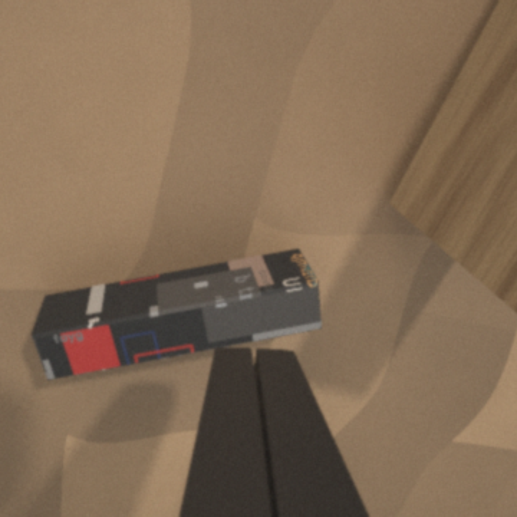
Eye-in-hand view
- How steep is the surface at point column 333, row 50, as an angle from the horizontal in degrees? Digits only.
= 0
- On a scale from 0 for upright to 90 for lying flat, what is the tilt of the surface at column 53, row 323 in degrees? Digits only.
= 1
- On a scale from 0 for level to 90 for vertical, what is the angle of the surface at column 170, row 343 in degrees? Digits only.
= 0
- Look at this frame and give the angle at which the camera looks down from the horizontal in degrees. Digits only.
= 62
